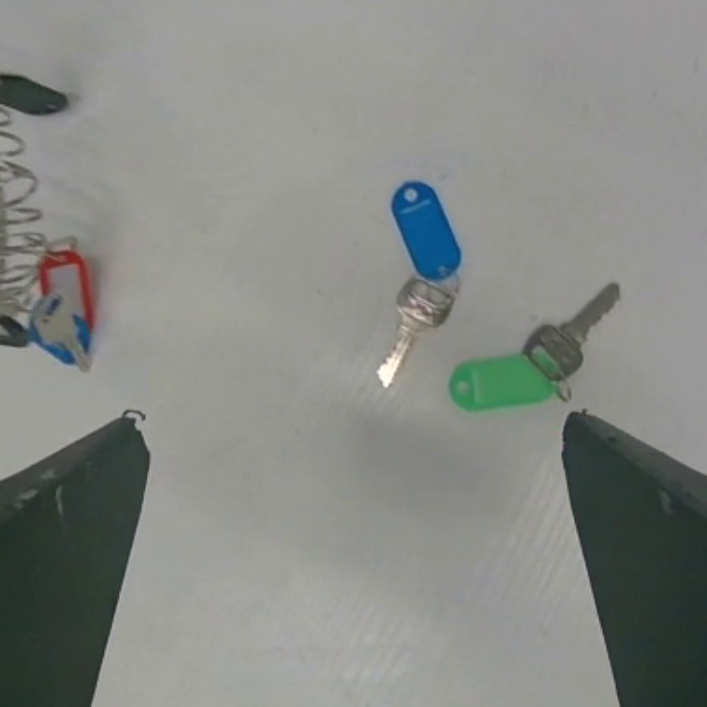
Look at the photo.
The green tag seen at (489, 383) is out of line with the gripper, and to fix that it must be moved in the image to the left.
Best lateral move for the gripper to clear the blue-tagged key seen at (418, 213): left.
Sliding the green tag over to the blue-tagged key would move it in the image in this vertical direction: up.
